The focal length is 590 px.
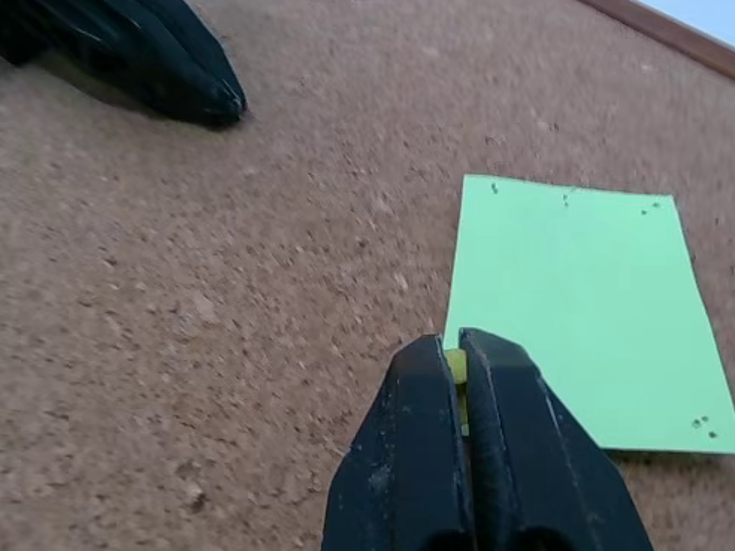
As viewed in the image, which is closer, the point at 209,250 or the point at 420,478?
the point at 420,478

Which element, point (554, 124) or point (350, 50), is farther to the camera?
point (350, 50)

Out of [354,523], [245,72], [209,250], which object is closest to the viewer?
[354,523]

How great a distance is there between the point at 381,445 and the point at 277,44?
16.6 cm

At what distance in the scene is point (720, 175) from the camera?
15.5 cm

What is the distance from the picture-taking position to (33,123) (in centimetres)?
16.6

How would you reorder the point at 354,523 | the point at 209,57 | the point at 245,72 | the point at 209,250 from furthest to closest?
the point at 245,72
the point at 209,57
the point at 209,250
the point at 354,523

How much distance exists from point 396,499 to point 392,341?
54 millimetres

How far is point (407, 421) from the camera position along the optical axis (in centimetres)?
7.1

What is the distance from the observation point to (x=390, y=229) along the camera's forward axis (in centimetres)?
13.7

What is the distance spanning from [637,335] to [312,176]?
8.5 centimetres

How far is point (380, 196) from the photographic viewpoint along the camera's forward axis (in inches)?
5.71

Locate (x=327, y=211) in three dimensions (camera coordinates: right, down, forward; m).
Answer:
(-0.009, -0.015, 0.141)

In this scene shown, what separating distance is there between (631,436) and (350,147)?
0.102 meters

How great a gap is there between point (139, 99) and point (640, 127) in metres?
0.144

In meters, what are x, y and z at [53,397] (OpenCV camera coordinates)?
(-0.055, 0.022, 0.105)

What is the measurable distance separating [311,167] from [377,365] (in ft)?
0.209

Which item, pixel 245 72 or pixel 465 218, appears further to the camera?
pixel 245 72

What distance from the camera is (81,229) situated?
13.5cm

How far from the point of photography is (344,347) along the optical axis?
0.113m

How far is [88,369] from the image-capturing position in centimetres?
10.9

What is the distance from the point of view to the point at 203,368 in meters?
0.109

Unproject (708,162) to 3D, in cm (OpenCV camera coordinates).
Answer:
(9.6, -3.2, 15.9)
